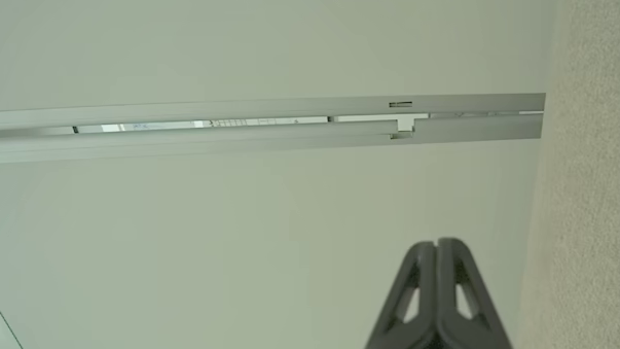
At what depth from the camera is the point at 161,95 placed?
82.3 centimetres

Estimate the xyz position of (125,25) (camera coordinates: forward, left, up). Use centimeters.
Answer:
(78.5, 24.9, 20.5)

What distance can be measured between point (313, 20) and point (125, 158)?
1.214 feet

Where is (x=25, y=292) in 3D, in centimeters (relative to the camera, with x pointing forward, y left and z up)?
(101.5, 50.6, -21.7)

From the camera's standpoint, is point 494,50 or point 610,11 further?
point 494,50

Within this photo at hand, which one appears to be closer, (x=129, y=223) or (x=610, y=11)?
(x=610, y=11)

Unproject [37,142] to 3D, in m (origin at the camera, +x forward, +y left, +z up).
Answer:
(0.880, 0.411, 0.046)

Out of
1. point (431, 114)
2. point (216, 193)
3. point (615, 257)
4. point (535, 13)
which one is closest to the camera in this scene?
point (615, 257)

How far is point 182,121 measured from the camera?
0.838 m

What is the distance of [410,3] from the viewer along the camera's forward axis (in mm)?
710

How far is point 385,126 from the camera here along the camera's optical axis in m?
0.787

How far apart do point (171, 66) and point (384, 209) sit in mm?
386

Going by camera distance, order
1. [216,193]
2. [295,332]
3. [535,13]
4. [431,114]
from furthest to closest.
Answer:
[295,332]
[216,193]
[431,114]
[535,13]

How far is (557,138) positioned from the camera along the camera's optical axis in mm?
359

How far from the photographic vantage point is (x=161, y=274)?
96.2cm

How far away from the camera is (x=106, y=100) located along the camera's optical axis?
0.838m

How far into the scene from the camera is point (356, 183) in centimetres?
83.6

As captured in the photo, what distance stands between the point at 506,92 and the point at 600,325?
21.17 inches

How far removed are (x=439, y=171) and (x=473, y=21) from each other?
0.236 m

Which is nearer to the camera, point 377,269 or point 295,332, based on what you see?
point 377,269

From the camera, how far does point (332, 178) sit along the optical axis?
0.837 meters

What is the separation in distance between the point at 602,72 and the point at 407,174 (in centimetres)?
54.2

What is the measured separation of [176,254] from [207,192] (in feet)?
0.470
